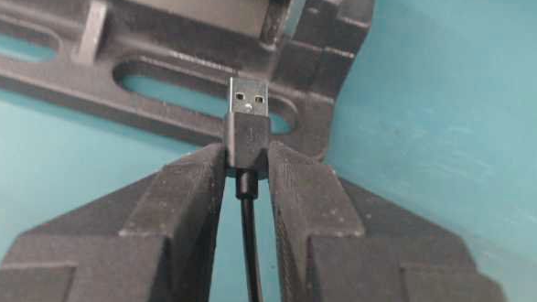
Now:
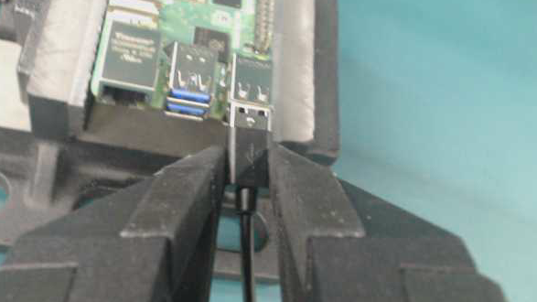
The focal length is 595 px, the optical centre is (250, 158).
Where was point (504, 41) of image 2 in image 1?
out of view
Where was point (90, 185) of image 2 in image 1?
[133, 54]
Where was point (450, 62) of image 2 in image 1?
[512, 19]
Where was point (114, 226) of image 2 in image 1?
on the gripper
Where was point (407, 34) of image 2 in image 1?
out of view
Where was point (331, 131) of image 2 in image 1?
[365, 7]
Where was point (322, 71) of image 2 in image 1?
out of view
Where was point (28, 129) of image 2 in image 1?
out of view
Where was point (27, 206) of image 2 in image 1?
[74, 61]
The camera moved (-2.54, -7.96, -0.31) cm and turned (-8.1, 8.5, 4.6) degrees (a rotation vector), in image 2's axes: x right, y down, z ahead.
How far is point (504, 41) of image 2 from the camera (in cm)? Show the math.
Same point in image 1: out of view, so can't triangulate
Estimated depth ≈ 35.8 cm
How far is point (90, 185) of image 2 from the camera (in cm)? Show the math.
Same point in image 1: (133, 54)
Lens distortion: small
Corrected for the turn = (133, 54) rotated by (8.1, -8.5, -4.6) degrees = (19, -28)
Parallax in y = -28 - 185 = -213 px
Pixels from centre = -28 - 158 = -186 px
Depth = (focal length · move down - pixels from centre · move ahead) / parallax = (595 · (-7.96) - (-186) · (-0.31)) / (-213) = (-4736.2 - 57.66) / (-213) = -4793.86 / (-213) = 22.5 cm
